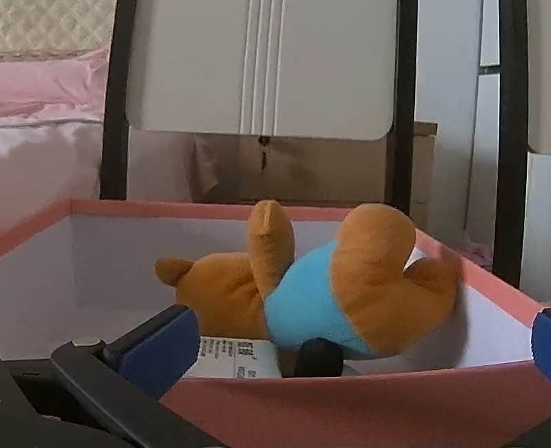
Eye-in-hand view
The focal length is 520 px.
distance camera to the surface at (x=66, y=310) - 42.6 cm.
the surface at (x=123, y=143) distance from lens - 54.1 cm.
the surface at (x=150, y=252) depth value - 46.6 cm.
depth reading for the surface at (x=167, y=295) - 47.3 cm.
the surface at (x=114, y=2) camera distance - 120.0 cm.
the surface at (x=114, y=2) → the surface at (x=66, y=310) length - 102.6 cm.
